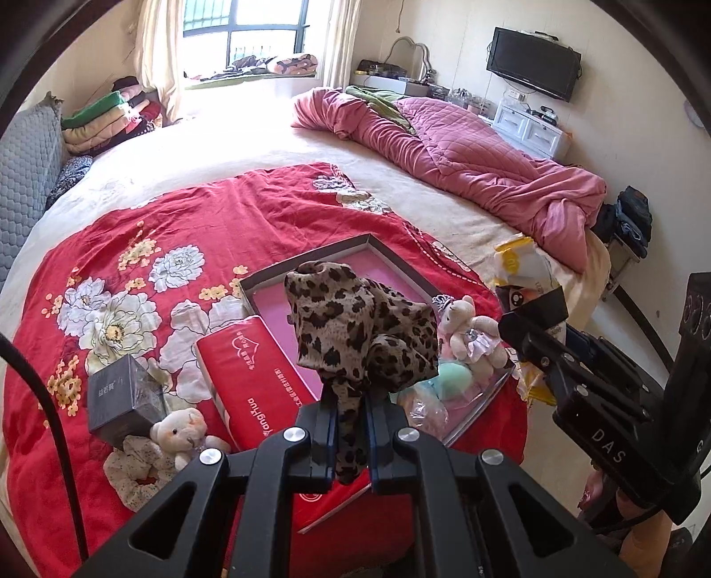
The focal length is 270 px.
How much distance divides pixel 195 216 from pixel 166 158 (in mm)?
548

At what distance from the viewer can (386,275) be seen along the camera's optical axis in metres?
0.416

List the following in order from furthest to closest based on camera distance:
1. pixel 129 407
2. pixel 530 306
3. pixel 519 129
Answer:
pixel 519 129, pixel 129 407, pixel 530 306

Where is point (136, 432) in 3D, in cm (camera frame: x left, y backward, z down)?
(21.9, -19.1, 12.3)

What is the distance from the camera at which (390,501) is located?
0.222 metres

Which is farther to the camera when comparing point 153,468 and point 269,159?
point 269,159

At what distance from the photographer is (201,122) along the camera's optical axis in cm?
105.4

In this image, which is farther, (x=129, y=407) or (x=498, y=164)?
(x=498, y=164)

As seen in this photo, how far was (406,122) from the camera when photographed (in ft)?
2.836

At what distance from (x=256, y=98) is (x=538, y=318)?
306.6 cm

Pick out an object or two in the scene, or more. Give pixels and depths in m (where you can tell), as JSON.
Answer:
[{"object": "pink-lined tray", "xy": [311, 256]}, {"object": "leopard-print cloth", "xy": [360, 329], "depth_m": 0.102}]

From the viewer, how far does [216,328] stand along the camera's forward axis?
0.315m

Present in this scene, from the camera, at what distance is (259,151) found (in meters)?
0.742

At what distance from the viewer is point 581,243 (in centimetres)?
51.2

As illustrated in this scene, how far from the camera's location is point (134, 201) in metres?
0.515

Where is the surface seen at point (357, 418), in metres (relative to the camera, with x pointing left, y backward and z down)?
(-0.002, -0.099, 0.041)

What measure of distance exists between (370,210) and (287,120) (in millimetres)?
947

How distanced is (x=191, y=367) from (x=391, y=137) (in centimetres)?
85.3
